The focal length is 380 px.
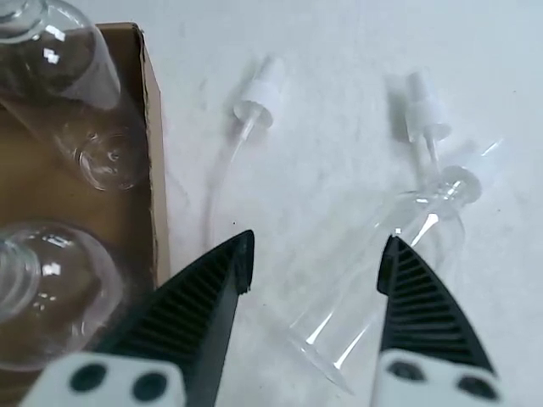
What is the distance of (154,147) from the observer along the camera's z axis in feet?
0.613

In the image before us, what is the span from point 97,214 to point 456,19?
289 mm

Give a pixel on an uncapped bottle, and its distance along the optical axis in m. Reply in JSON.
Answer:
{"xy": [355, 285], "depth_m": 0.207}

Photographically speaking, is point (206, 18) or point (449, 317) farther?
point (206, 18)

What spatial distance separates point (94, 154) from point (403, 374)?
181 mm

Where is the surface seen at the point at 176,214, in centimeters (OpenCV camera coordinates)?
(-6.0, 0.6, 21.5)

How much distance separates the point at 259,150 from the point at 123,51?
90mm

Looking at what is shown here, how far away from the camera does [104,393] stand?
69 mm

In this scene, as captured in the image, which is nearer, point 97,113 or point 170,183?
point 97,113

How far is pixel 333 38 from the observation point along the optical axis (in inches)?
10.88

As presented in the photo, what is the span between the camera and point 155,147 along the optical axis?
19.1 centimetres

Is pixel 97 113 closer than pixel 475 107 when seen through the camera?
Yes

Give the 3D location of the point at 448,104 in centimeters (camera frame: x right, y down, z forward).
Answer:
(11.2, -6.7, 26.0)

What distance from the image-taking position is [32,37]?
4.67 inches

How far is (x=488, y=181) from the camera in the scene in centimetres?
22.4

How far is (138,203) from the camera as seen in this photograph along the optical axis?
0.211m

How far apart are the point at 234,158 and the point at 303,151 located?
43 mm

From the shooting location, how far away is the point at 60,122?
154 millimetres
